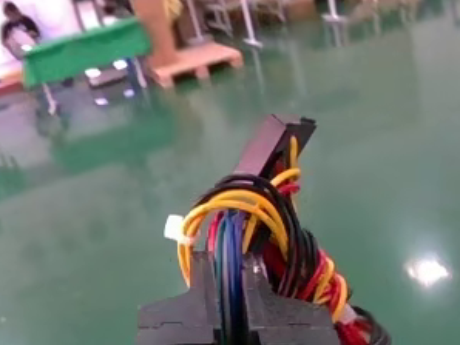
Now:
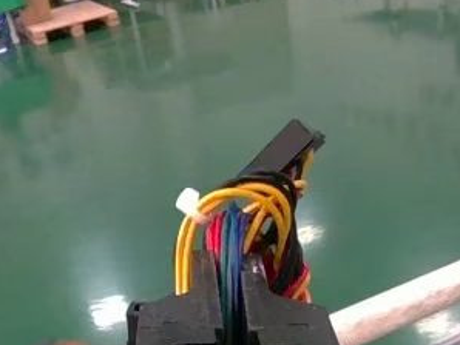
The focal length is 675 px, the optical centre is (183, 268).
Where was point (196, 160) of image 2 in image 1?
[318, 198]
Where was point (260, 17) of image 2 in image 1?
[385, 52]
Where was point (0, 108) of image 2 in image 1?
[128, 148]
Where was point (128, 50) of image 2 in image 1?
[251, 89]
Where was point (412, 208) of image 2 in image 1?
out of view
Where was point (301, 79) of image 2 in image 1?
[432, 115]
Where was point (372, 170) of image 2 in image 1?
out of view
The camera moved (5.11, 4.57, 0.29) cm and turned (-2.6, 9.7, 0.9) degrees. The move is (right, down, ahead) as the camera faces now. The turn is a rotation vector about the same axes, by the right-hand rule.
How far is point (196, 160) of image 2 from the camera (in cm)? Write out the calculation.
In image 1: (318, 198)
Lens distortion: small
With the camera's turn undone = (318, 198) rotated by (2.6, -9.7, -0.9) degrees = (201, 167)
Disparity in y = 167 - 160 = 7 px, too small to triangulate
Depth ≈ 311.0 cm
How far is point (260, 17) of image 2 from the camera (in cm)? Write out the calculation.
In image 1: (385, 52)
Lens distortion: small
With the camera's turn undone = (385, 52) rotated by (2.6, -9.7, -0.9) degrees = (264, 24)
Disparity in y = 24 - 17 = 7 px, too small to triangulate
Depth ≈ 557.9 cm
